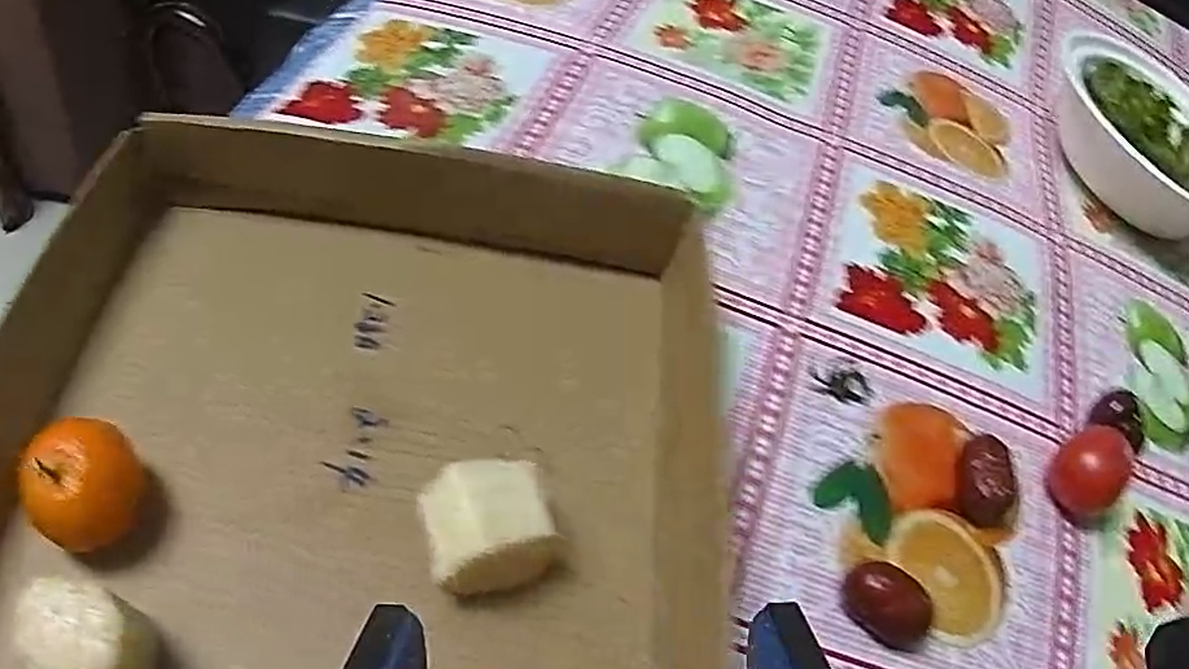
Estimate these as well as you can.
[request] What's the grasp width for the pale cylinder chunk seen at x=490, y=528? In mm, please. Return JSON.
[reply] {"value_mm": 31}
[request] whats closer to the camera the pale cylinder chunk seen at x=490, y=528 or the cardboard tray
Return JSON.
[reply] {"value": "pale cylinder chunk"}
